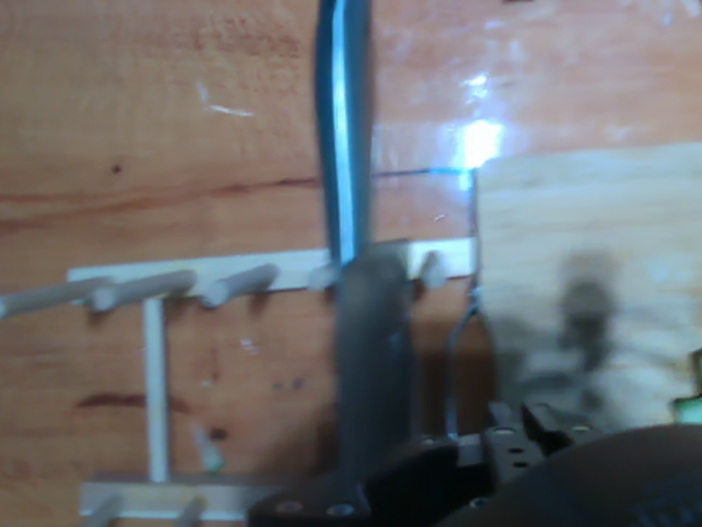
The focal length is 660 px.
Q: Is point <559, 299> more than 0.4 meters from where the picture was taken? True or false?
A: False
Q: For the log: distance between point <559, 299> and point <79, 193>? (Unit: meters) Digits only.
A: 0.265
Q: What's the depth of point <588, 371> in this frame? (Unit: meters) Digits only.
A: 0.336
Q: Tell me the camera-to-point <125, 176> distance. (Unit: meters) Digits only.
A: 0.374
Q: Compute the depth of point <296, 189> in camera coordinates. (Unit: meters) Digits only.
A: 0.364
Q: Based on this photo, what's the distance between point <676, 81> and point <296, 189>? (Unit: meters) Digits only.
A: 0.210
